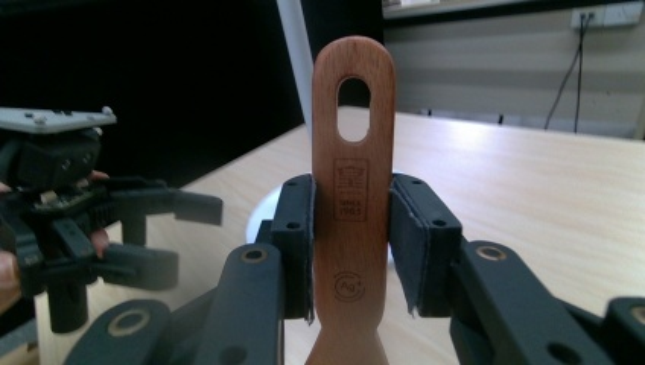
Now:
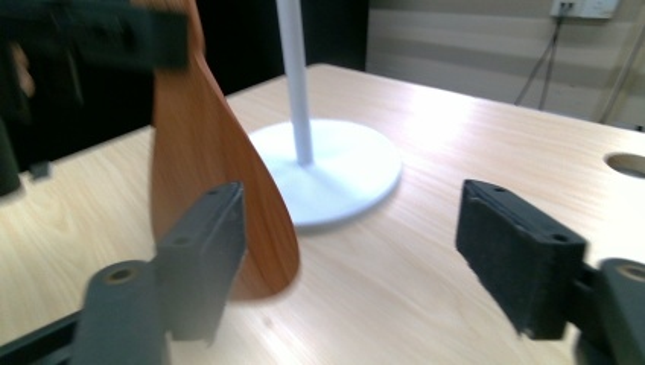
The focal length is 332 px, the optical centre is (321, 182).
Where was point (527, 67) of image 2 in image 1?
[554, 81]
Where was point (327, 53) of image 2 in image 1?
[349, 92]
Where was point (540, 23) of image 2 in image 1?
[562, 36]
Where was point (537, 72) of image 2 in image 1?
[566, 84]
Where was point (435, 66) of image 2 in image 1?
[458, 90]
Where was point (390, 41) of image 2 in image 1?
[409, 72]
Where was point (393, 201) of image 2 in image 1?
hidden
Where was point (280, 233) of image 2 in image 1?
hidden
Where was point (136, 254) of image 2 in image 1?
hidden
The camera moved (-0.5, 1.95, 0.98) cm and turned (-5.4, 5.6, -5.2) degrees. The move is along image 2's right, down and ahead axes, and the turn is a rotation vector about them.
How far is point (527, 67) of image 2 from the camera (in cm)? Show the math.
Same point in image 1: (554, 81)
Lens distortion: small
Corrected for the turn = (554, 81) rotated by (5.4, -5.6, 5.2) degrees = (524, 73)
Shift in y = 73 - 67 = 6 px, too small to triangulate
Depth by eye ~ 126.6 cm
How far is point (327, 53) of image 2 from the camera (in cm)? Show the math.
Same point in image 1: (349, 92)
Lens distortion: small
Corrected for the turn = (349, 92) rotated by (5.4, -5.6, 5.2) degrees = (327, 60)
Shift in y = 60 - 53 = 7 px, too small to triangulate
Depth by eye ~ 121.6 cm
